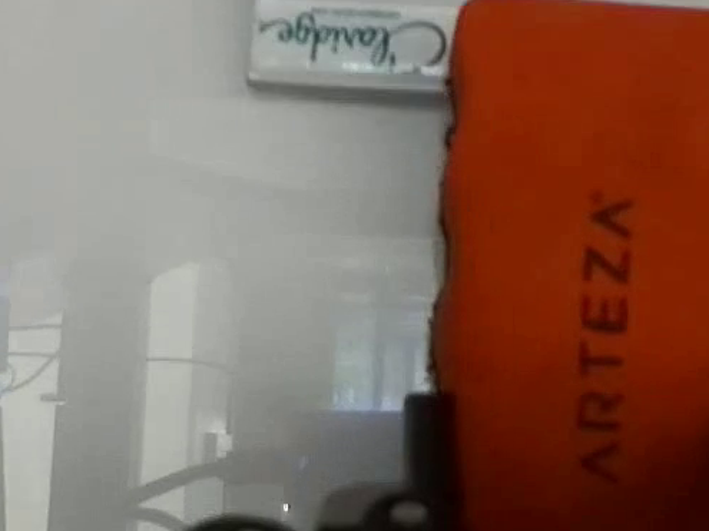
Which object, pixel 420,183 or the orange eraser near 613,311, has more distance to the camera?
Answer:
pixel 420,183
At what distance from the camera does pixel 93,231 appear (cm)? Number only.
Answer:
21.5
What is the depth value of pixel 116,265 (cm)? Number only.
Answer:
21.5
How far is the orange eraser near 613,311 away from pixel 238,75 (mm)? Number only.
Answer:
95
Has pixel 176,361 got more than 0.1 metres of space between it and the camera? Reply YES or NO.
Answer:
YES.
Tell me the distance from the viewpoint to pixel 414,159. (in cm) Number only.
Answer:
21.5
